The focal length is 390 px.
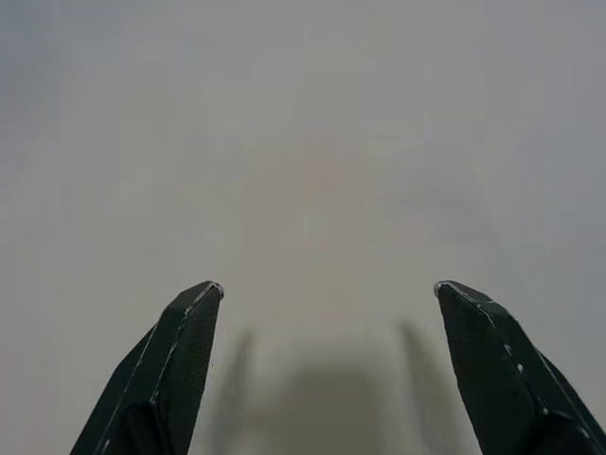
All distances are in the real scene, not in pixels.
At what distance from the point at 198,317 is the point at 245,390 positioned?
57mm

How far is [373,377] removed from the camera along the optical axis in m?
0.131

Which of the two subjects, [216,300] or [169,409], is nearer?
[169,409]

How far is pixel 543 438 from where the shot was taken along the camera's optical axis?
66 millimetres

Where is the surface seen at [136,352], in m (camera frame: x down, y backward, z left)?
(0.024, -0.075, 0.033)

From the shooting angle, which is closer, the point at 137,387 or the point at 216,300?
the point at 137,387

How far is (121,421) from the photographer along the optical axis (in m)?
0.063

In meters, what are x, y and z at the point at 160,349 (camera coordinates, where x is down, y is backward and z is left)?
(0.024, -0.075, 0.028)

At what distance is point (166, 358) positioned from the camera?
7.2 centimetres

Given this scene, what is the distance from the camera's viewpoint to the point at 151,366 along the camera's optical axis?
7.1cm

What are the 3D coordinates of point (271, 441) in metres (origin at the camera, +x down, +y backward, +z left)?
(0.070, -0.125, 0.011)

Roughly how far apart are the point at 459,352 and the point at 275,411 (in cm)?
6.9

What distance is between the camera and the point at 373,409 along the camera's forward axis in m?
0.127

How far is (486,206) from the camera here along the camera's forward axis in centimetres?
16.2

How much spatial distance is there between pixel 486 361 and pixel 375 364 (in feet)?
0.189

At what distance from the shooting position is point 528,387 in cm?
6.8

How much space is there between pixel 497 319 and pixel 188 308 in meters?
0.066

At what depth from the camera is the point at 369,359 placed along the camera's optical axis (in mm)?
133
